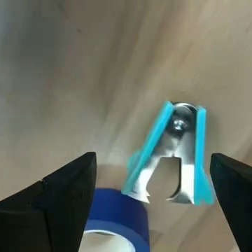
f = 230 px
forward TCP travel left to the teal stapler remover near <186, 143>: 0.014 m
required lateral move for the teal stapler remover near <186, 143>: right
